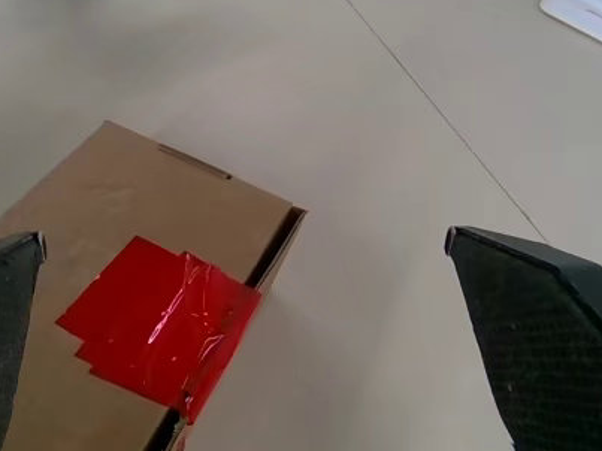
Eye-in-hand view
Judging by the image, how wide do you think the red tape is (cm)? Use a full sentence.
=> The real-world width of the red tape is close to 5.0cm.
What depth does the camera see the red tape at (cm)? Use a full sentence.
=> Along the camera's viewing axis, the red tape is 18.4cm out.
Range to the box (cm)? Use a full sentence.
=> The box lies at roughly 15.4cm from the camera.
